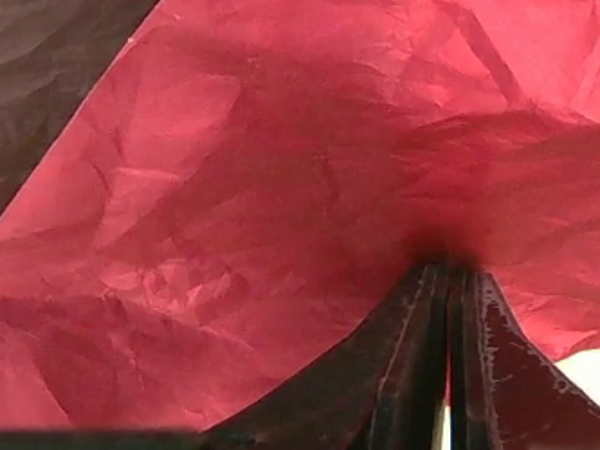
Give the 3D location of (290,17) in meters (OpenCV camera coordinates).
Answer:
(-0.001, -0.029, 0.108)

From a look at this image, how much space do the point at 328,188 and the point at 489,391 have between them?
57mm

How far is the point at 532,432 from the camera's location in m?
0.072

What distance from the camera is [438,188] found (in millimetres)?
136

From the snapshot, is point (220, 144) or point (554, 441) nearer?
point (554, 441)

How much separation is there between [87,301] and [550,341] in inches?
3.63

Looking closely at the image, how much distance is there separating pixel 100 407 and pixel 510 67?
0.092 metres

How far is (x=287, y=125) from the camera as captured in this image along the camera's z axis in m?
0.122

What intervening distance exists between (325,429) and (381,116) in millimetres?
59

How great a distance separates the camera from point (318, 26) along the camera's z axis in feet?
0.360

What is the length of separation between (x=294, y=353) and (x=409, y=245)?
31mm

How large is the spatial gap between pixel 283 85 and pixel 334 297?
50 millimetres

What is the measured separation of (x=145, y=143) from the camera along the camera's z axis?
0.123 metres

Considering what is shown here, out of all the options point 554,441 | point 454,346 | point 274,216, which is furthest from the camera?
point 274,216

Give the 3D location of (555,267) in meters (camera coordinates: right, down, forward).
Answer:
(0.052, 0.009, 0.153)

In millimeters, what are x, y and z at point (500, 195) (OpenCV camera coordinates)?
(36, -5, 138)

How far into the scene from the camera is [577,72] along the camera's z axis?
117mm

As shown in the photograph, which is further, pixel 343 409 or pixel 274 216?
pixel 274 216

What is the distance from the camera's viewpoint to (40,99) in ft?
0.381

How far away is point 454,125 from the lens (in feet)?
0.406

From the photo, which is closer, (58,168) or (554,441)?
(554,441)

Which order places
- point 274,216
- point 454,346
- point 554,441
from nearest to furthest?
point 554,441 < point 454,346 < point 274,216

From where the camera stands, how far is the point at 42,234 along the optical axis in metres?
0.134
